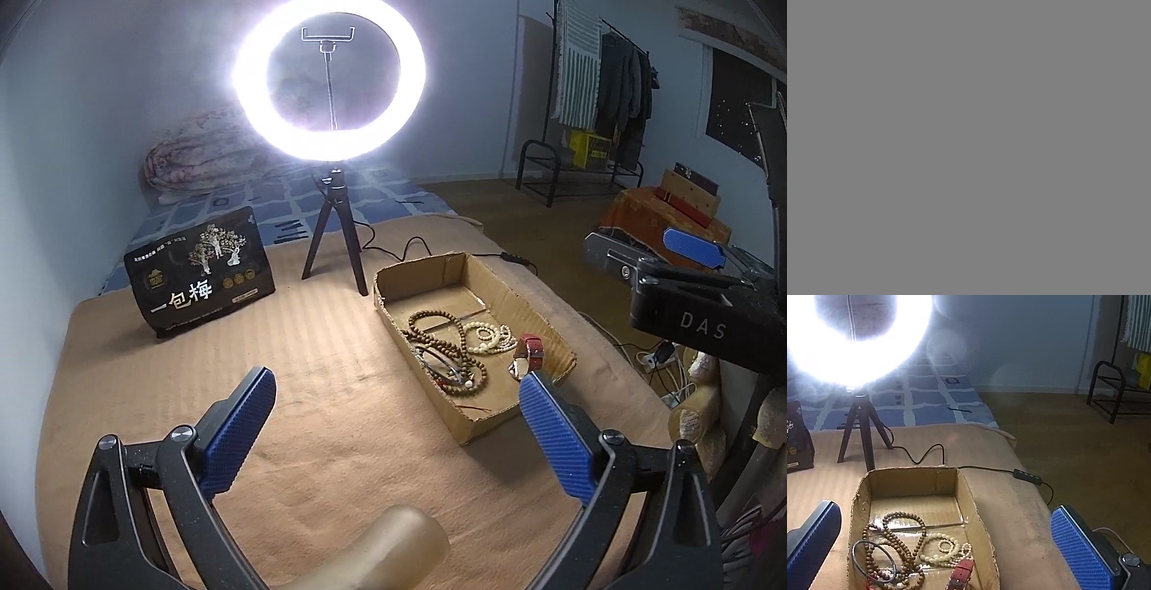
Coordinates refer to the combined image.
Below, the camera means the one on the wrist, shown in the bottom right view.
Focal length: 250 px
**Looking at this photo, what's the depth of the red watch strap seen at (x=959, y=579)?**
26.4 cm

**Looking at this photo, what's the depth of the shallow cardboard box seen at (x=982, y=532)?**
34.0 cm

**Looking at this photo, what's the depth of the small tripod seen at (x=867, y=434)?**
46.4 cm

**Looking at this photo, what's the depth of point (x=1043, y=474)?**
111.6 cm

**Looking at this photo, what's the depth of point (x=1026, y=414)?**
165.1 cm

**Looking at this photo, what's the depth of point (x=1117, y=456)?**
127.5 cm

